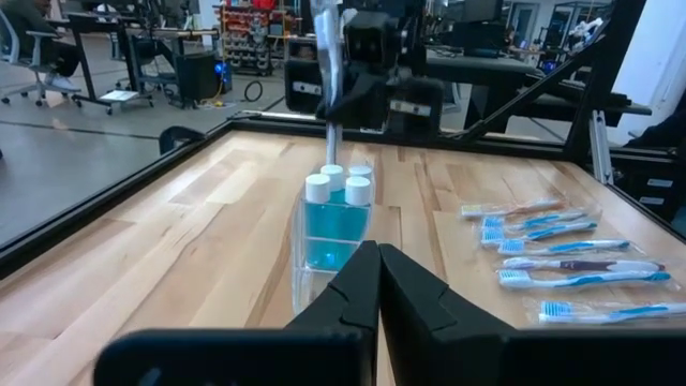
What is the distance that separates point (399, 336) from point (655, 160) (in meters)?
0.862

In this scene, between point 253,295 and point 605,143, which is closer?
point 253,295

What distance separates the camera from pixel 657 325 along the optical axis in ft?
1.020

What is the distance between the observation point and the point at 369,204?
0.331m

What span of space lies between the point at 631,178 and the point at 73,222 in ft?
3.109

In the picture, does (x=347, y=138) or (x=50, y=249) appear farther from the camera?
(x=347, y=138)

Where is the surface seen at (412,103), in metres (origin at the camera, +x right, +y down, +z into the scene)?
(0.071, -0.100, 0.372)

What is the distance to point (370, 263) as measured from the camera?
89mm

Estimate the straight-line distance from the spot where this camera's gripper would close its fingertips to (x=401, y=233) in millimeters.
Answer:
329

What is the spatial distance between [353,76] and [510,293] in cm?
27.3

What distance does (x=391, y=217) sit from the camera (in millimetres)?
464

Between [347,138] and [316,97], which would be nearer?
[316,97]

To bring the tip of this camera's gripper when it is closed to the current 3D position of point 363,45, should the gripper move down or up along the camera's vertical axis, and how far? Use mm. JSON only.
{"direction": "up", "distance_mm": 181}

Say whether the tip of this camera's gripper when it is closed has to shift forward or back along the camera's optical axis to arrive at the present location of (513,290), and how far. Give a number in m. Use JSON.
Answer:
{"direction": "forward", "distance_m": 0.235}

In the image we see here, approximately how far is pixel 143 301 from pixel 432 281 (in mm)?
315

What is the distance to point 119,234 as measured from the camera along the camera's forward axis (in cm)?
39.2

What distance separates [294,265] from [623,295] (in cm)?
33.2

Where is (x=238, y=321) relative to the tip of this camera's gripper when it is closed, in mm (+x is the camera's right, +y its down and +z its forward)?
(-103, 88, 188)

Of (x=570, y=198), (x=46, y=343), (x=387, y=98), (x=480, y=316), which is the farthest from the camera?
(x=570, y=198)

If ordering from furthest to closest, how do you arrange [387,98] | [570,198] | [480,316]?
[570,198], [387,98], [480,316]

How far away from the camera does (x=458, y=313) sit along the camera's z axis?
0.208 feet

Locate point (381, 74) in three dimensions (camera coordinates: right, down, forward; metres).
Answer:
(0.038, -0.131, 0.372)

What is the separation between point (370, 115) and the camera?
36.2 centimetres

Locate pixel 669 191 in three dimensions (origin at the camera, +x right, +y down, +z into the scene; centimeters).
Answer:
(66.7, -1.2, 70.8)

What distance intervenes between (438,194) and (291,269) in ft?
0.908

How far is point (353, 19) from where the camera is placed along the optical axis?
36.9 centimetres

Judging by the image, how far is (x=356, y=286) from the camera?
0.246ft
